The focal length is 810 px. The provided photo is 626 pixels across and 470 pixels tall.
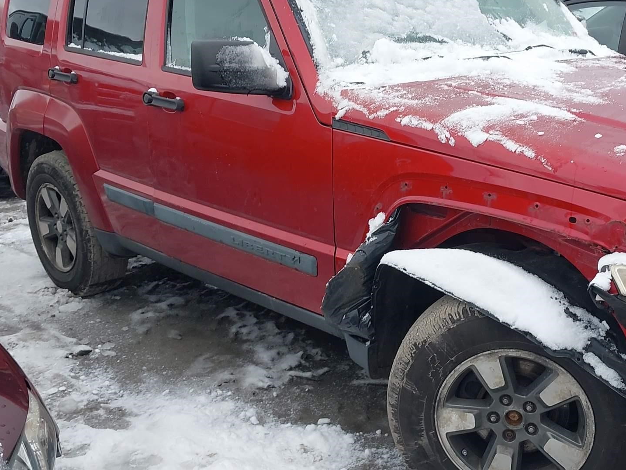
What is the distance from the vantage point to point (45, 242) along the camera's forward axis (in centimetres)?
524

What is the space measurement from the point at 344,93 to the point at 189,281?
8.60 feet

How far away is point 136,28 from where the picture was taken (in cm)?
405

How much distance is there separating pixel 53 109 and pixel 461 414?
302 centimetres

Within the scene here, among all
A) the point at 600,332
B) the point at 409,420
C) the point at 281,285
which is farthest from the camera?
the point at 281,285

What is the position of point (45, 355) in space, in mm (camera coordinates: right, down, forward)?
(-1365, 620, 4383)

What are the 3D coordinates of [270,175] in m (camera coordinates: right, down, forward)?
(-0.17, -0.24, 3.36)

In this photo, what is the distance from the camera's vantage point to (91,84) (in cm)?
428

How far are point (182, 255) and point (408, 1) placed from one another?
1631 mm

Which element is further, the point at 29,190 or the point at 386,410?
the point at 29,190

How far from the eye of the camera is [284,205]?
3.36 meters

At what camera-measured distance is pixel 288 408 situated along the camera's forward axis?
12.0 feet

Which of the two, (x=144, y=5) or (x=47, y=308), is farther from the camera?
(x=47, y=308)

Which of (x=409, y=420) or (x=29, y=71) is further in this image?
(x=29, y=71)

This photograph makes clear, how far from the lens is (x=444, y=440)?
2.75m

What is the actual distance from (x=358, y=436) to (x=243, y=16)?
183cm

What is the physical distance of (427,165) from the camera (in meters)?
2.72

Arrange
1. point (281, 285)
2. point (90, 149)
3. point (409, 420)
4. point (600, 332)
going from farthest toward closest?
point (90, 149)
point (281, 285)
point (409, 420)
point (600, 332)

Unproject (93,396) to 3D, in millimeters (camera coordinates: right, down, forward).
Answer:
(-1001, 746, 3904)

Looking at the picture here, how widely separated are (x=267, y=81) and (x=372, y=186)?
0.59 meters

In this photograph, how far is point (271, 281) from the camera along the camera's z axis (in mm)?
3557

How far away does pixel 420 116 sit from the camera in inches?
110

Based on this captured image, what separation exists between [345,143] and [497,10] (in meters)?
1.29
